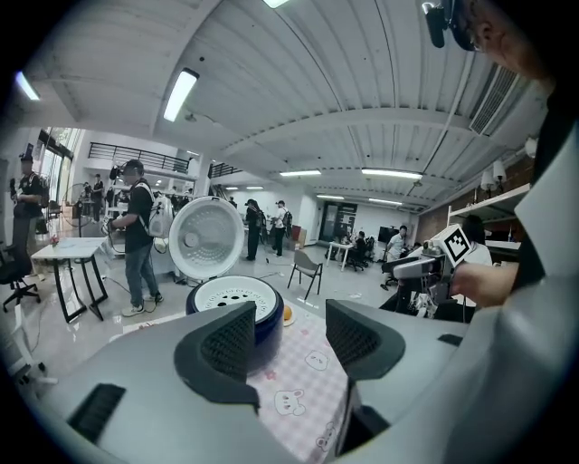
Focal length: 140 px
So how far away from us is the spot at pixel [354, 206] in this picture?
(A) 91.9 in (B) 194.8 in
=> B
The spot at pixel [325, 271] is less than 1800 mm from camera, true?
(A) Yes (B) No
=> B
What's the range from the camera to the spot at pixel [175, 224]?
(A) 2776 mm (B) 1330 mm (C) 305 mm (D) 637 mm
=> C
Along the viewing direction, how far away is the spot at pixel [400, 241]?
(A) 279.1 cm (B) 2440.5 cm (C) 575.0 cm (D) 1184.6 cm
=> A
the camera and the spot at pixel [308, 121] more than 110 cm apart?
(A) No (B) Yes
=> B
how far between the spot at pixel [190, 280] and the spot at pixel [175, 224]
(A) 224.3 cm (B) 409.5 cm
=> A
